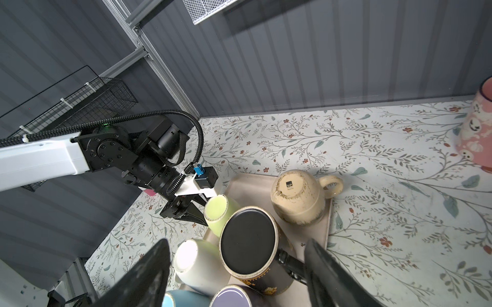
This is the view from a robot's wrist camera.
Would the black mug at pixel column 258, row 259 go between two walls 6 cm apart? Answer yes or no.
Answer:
no
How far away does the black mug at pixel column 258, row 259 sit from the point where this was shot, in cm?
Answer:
approx. 23.8 cm
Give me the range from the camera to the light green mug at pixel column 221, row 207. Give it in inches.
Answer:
approx. 13.5 in
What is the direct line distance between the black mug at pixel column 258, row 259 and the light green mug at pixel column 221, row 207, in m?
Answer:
approx. 0.126 m
